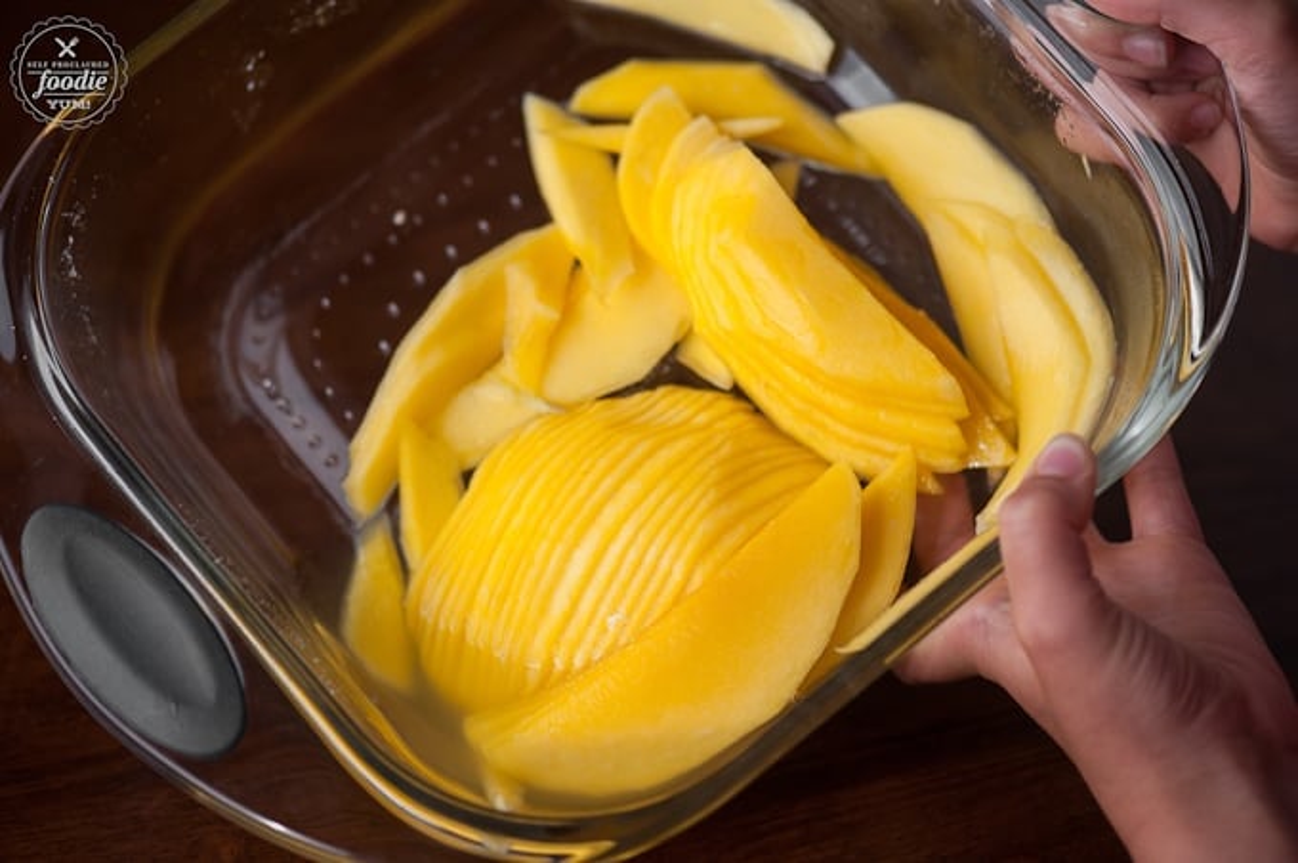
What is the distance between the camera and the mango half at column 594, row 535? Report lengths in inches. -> 19.5
